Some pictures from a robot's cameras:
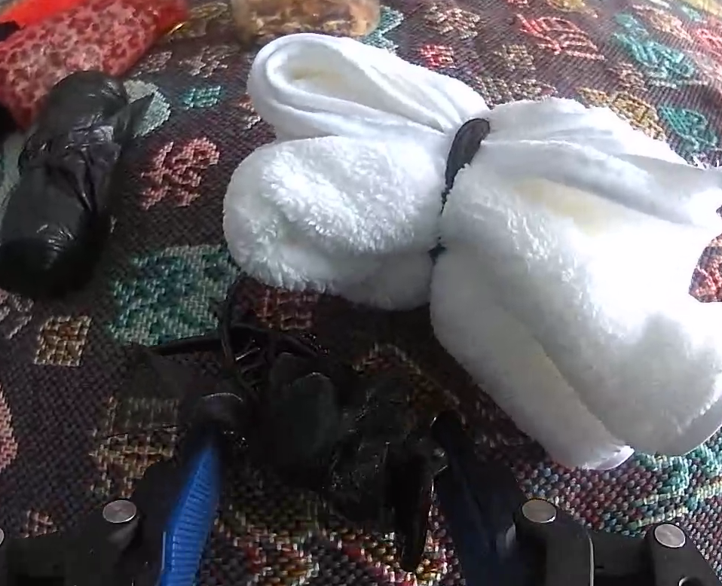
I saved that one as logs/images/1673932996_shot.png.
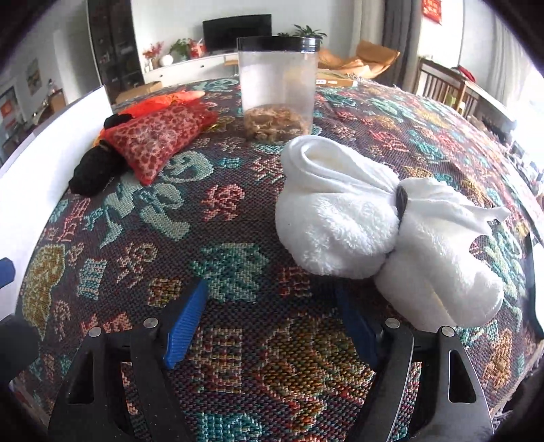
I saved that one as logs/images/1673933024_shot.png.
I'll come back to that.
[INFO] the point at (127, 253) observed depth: 13.6 centimetres
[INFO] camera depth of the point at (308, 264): 8.3 centimetres
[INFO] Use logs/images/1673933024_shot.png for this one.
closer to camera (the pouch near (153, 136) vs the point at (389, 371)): the point at (389, 371)
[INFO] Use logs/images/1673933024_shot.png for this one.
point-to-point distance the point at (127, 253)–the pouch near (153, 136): 12.1 centimetres
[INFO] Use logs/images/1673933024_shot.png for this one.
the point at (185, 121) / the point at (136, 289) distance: 18.2 centimetres
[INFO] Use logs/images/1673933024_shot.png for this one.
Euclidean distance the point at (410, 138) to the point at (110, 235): 39.2 centimetres
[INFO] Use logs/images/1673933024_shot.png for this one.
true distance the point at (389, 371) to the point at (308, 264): 5.3 centimetres
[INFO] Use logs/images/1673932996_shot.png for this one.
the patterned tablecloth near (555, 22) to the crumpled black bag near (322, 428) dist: 27.8 centimetres
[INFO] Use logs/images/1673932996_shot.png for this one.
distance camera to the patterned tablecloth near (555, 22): 24.0 centimetres
